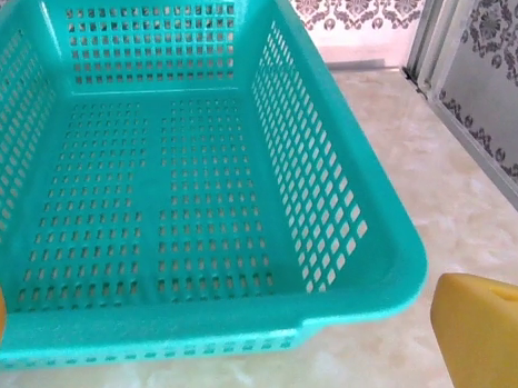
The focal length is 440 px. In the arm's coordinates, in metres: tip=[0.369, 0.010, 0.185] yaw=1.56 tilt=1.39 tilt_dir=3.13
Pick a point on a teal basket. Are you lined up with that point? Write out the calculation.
Teal basket: pixel (150, 157)
Going straight down, the gripper lands: below the picture
Gap right in the picture ≈ -0.058 m
Gap up in the picture ≈ 0.243 m
Picture right, in the arm's axes = (cos(yaw), sin(yaw)) = (cos(1.56), sin(1.56)) = (0.011, 1.000)
Picture up, in the arm's axes = (-sin(yaw), cos(yaw)) = (-1.000, 0.011)
Move = gap right × picture right + gap up × picture up = -0.058 × (0.011, 1.000) + 0.243 × (-1.000, 0.011) = (-0.244, -0.055) m
Goal = tip + move = (0.369, 0.010) + (-0.244, -0.055) = (0.125, -0.045) m
Length of the move = √((-0.244)² + (-0.055)²) = 0.250 m
Lined up (within 0.02 m)? 0.250 ≥ 0.02, so no
